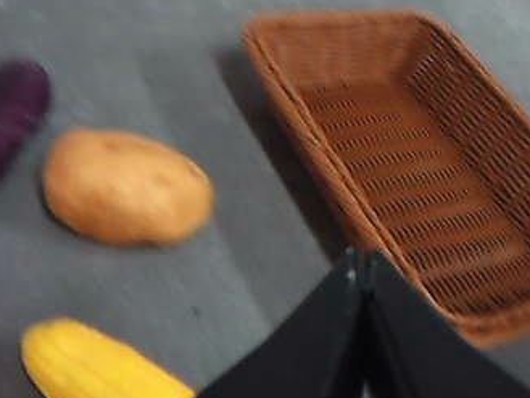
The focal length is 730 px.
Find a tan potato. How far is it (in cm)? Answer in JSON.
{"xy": [116, 186], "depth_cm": 39.5}
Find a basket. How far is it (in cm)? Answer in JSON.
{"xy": [438, 174], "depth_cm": 55.8}
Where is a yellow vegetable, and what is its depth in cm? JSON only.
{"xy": [91, 376], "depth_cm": 32.8}
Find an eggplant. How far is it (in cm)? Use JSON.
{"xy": [8, 102], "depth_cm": 43.4}
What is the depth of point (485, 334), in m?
0.387
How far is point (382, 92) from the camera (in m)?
0.614
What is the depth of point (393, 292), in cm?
11.2
